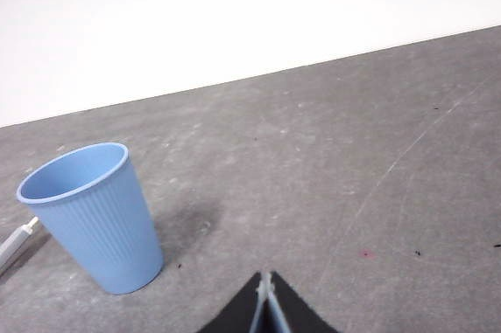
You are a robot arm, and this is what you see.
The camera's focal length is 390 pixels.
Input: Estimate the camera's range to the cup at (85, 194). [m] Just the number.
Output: 0.252
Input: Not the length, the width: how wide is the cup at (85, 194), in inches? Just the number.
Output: 2.6
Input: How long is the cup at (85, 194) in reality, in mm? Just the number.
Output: 117
